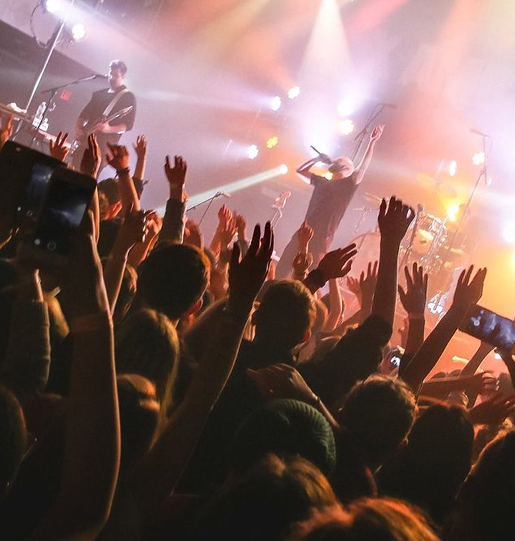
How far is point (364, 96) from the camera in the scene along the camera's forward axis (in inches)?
551

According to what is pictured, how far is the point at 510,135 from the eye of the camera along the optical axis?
13.2 metres

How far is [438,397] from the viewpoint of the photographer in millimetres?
2975

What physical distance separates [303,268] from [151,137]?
997 centimetres

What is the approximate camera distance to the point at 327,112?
14000 millimetres

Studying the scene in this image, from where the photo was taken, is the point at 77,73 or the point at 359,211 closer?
the point at 77,73

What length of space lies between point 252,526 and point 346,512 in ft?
0.57

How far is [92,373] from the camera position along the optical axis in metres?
1.17

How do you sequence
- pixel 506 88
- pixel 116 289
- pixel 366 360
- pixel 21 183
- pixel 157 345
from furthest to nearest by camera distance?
1. pixel 506 88
2. pixel 366 360
3. pixel 116 289
4. pixel 157 345
5. pixel 21 183

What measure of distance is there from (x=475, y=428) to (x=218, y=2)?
1197cm

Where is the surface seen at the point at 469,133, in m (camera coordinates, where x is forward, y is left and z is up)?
(13.68, -4.83, 3.12)

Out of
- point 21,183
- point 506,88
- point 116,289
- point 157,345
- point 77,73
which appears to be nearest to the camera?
point 21,183

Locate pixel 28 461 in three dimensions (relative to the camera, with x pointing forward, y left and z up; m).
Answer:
(1.26, 0.48, -0.40)

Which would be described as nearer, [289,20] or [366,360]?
[366,360]

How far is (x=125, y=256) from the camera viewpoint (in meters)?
1.93

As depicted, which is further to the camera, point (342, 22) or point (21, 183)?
point (342, 22)

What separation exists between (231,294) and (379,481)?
0.87 meters

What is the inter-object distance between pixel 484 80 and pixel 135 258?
1259cm

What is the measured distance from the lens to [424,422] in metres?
1.96

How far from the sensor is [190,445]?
1.39 meters

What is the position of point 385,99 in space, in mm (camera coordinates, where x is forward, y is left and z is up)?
(14109, -3004, 4024)

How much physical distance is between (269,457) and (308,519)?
0.22 metres

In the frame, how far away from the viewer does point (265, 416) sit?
142cm
